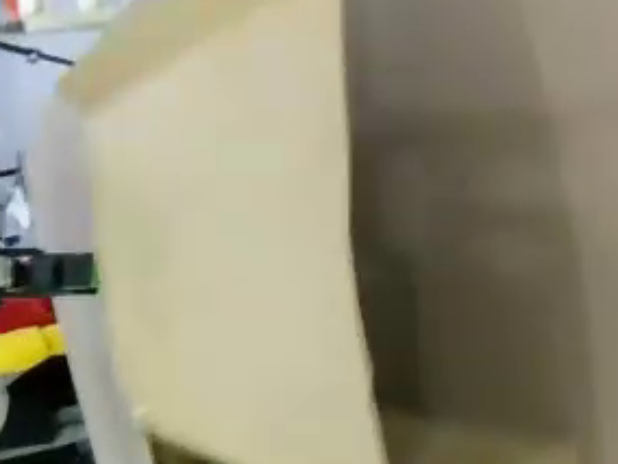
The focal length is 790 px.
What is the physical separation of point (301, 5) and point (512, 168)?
9.4 centimetres

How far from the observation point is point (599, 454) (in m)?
0.260

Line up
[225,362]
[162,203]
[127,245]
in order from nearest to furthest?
[225,362] → [162,203] → [127,245]

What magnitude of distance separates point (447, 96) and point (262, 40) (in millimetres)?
76

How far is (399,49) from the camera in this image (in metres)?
0.313

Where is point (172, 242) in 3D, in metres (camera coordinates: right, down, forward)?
(-0.059, 0.004, 0.342)

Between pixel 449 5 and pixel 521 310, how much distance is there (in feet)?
0.380

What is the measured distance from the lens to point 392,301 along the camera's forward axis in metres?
0.349

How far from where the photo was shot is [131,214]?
381 millimetres

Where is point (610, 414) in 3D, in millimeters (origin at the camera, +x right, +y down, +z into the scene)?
(105, 61, 254)

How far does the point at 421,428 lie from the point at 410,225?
0.085 meters

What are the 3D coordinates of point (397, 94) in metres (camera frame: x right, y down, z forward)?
(0.036, -0.056, 0.320)

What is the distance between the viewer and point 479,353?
30.7 centimetres

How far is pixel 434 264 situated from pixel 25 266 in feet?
1.003

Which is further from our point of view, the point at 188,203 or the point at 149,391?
the point at 149,391

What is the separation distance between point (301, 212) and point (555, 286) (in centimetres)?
9.3

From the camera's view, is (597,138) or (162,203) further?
(162,203)

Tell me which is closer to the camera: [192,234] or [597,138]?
[597,138]

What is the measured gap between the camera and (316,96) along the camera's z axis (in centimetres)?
24.1

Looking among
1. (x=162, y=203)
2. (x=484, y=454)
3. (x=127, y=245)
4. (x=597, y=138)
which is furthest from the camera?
(x=127, y=245)

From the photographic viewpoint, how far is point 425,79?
30.4 cm

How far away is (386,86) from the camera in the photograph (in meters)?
0.324

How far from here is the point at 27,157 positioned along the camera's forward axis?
33.74 inches
